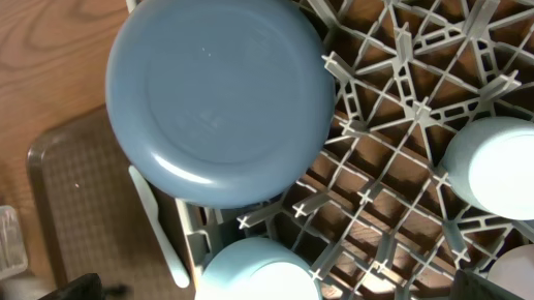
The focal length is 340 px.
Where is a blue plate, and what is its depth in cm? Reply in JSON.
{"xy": [219, 82], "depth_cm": 25.4}
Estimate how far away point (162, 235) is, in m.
0.436
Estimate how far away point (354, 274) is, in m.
0.347
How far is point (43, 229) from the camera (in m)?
0.535
